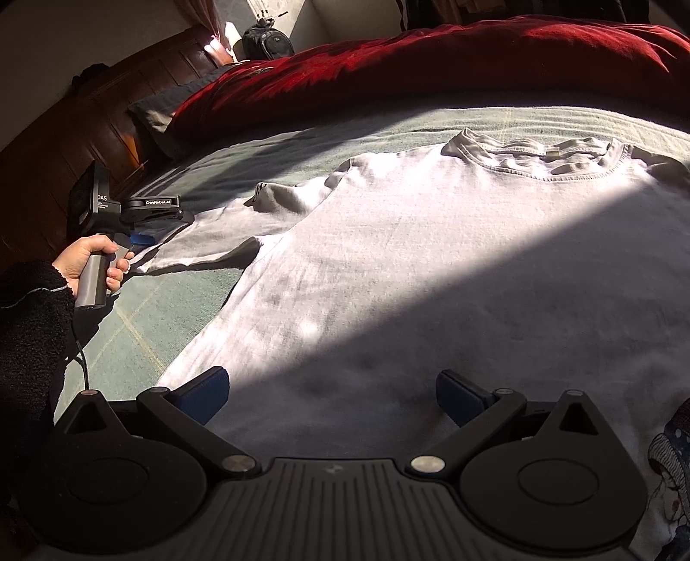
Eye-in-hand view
<question>From this vantage point, how far off is point (365,174)? [cm]</question>
<answer>Around 32.8 centimeters.</answer>
<question>From this vantage point, how far off is point (148,126)? [cm]</question>
<answer>Around 100.8 centimeters.</answer>
<question>From this vantage point, how far off is point (110,371)? [cm]</question>
<answer>Around 27.8 centimeters.</answer>
<question>From this vantage point, how far off is point (209,207)? [cm]</question>
<answer>Around 47.6 centimeters.</answer>
<question>From this vantage point, how far off is point (231,221)? [cm]</question>
<answer>Around 38.3 centimeters.</answer>
